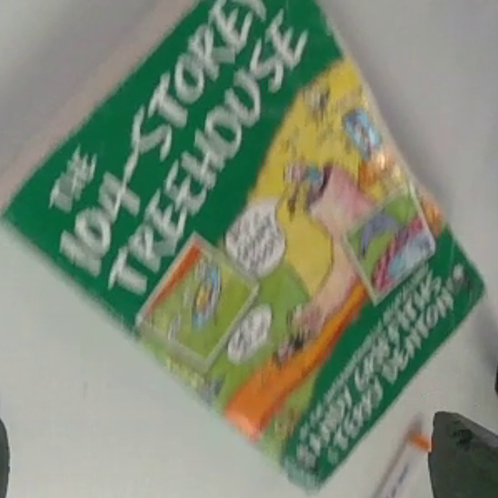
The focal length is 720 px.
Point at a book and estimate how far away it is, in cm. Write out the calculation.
Location: (214, 194)
Edges: (145, 348), (372, 98)
Size in the image = √((372 - 145)² + (348 - 98)²) = 338 px
Actual size ≈ 13.1 cm
Distance from the camera = focal length × actual size / size in the image = 720 × 13.1 / 338 = 27.9 cm
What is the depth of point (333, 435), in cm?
32.9
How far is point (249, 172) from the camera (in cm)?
26.4
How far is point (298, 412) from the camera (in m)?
0.314
